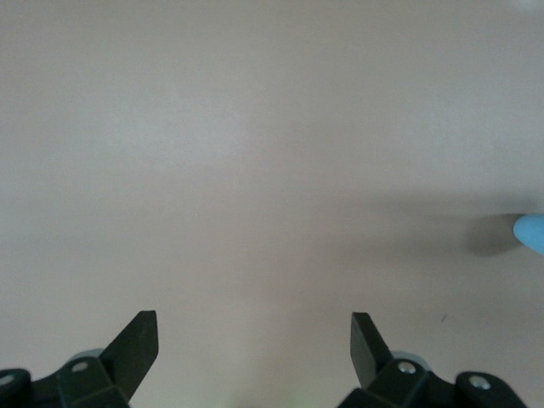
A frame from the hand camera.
From the camera's point of view, how much farther is the point at 416,194 than the point at 53,380?
~50.5 cm.
In this photo, does the point at 445,322 lie less than 120 cm from the point the shot was taken from?
Yes.
Between the point at 311,89 and the point at 445,322, what's the distance?
~52.5 cm.
How far does the camera sit from the point at 494,155?
~60.1 cm.
